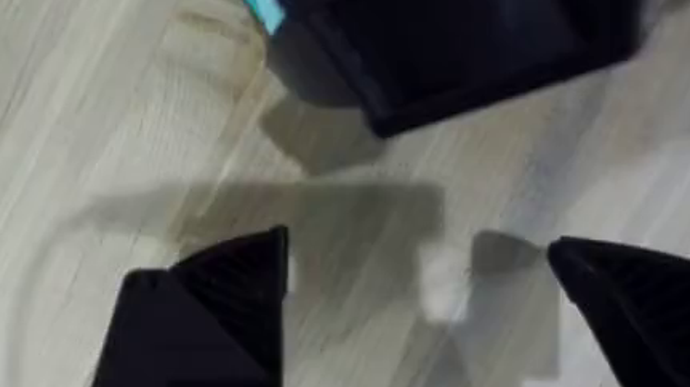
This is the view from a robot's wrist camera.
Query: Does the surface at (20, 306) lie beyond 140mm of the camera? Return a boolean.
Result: True
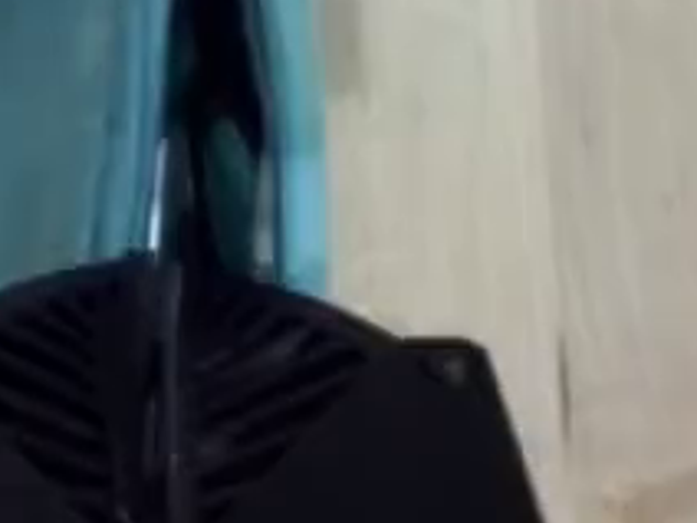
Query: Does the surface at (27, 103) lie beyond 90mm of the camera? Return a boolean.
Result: True
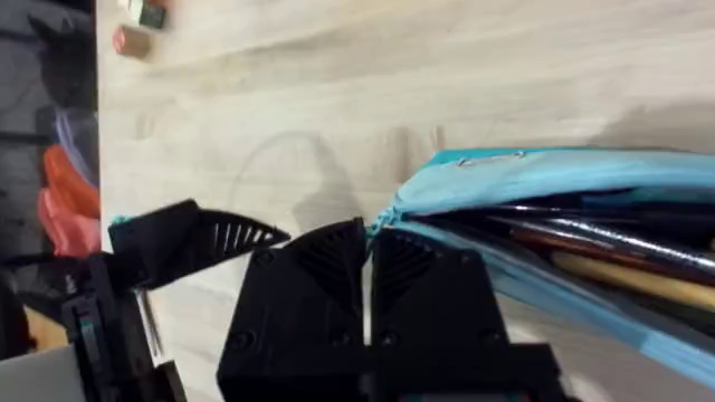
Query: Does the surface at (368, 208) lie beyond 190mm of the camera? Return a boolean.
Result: True
